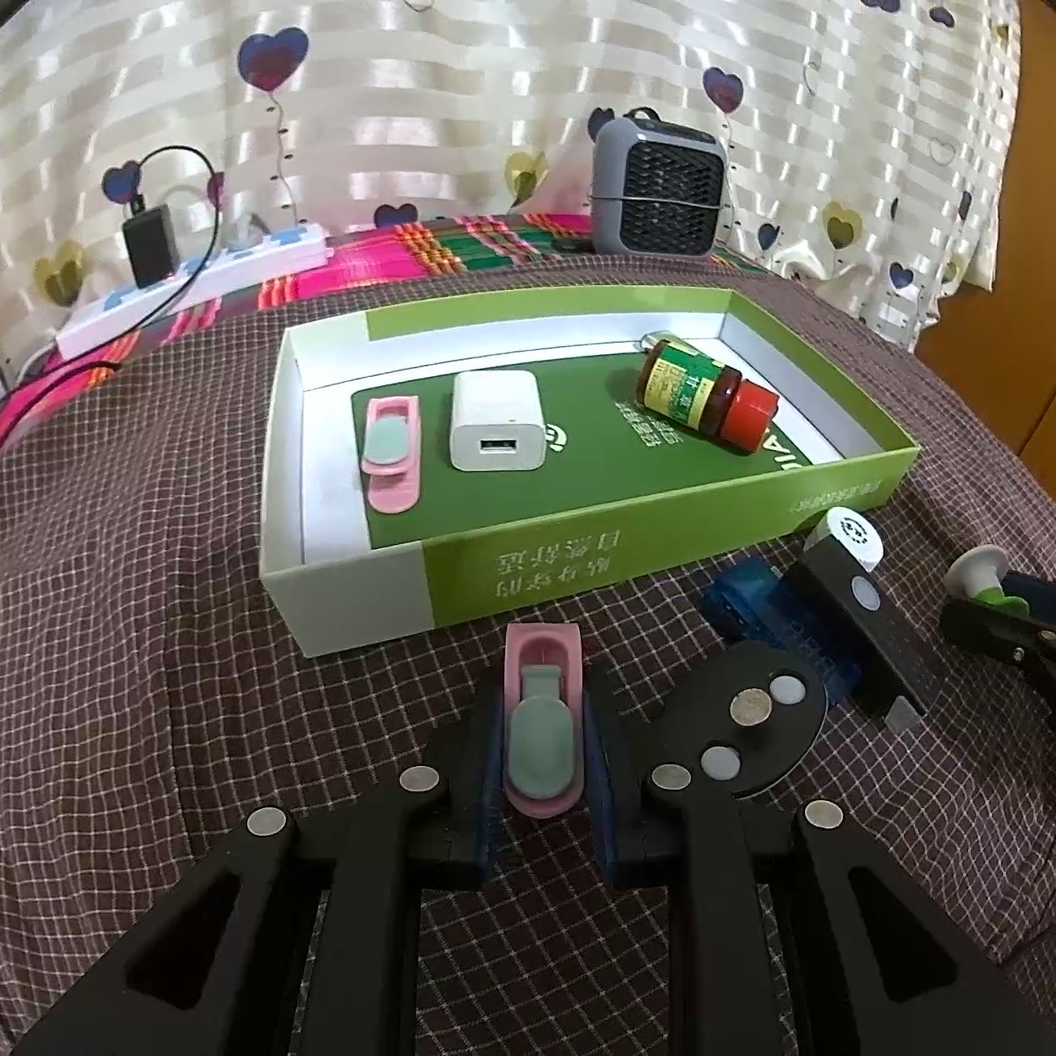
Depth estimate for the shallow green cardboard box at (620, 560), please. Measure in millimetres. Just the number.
138
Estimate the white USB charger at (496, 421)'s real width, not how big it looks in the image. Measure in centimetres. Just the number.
3.1
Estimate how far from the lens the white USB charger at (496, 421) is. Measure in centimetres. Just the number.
16.2
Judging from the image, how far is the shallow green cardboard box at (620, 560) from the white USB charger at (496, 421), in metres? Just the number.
0.063
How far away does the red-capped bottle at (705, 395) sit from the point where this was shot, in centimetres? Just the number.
18.0
